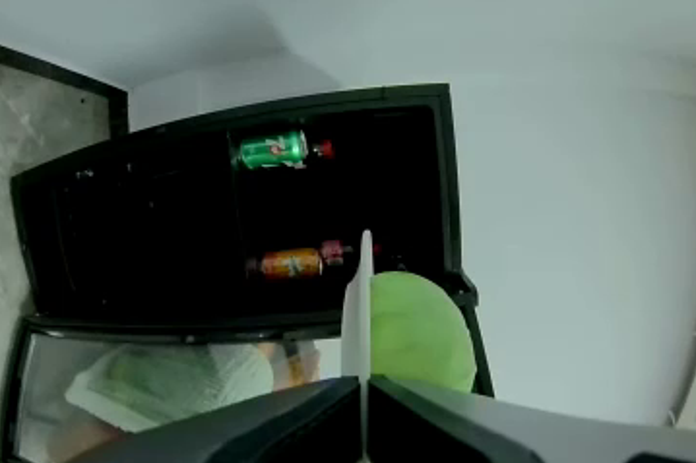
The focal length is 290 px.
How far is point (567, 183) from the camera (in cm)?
92.4
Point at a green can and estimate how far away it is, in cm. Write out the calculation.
Pixel: (287, 148)
Opposite edges: (238, 151), (306, 147)
Apparent size = sqrt((306 - 238)^2 + (151 - 147)^2) = 68 px
True size: about 12.9 cm
Distance = focal length * true size / apparent size = 290 * 12.9 / 68 = 55.0 cm
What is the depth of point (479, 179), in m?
0.930
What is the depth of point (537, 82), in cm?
89.2
